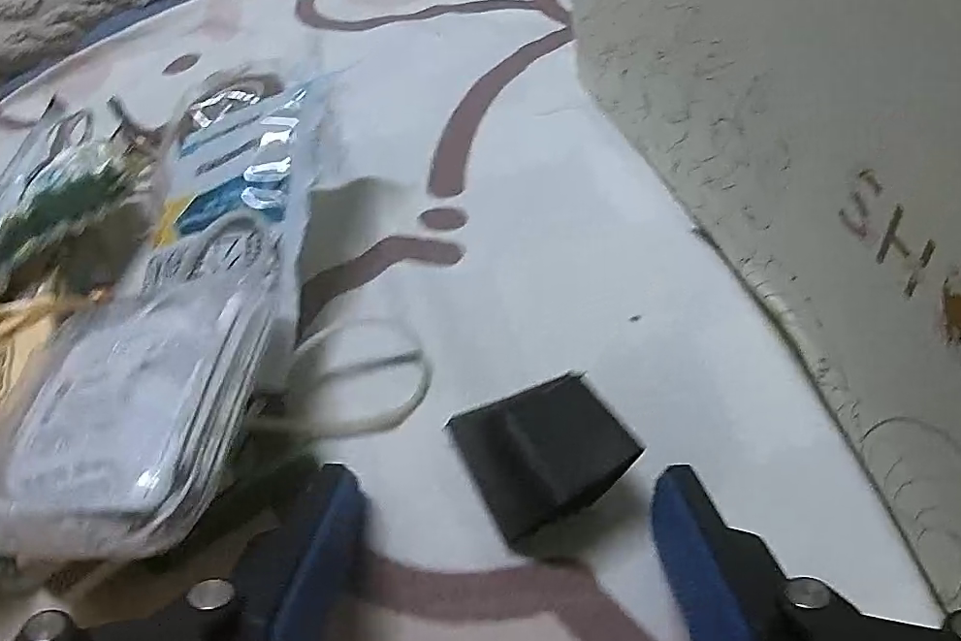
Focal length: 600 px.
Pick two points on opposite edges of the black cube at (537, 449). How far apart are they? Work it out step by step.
True size ≈ 3.0 cm
Edges: (476, 490), (605, 405)
Apparent size = sqrt((605 - 476)^2 + (490 - 405)^2) = 154 px
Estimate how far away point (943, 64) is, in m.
0.060
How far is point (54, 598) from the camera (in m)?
0.110
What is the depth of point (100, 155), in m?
0.171
